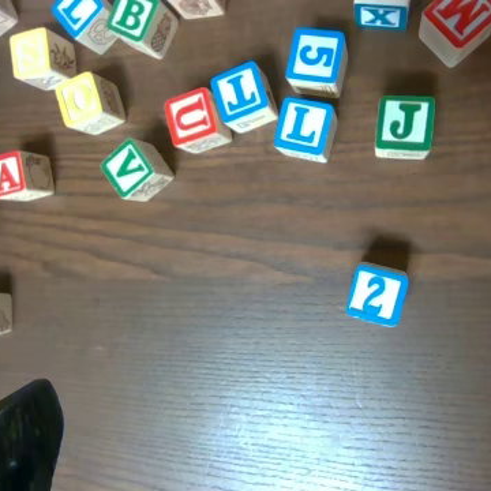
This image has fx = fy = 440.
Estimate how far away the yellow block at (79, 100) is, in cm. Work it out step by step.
True size ~ 2.9 cm
Edges: (73, 78), (85, 120)
Size in pixels = sqrt((85 - 73)**2 + (120 - 78)**2) = 44 px
Distance from the camera = focal length * true size / size in pixels = 440 * 2.9 / 44 = 29.0 cm
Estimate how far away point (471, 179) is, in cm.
26.3
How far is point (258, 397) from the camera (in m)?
0.300
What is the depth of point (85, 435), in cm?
33.5
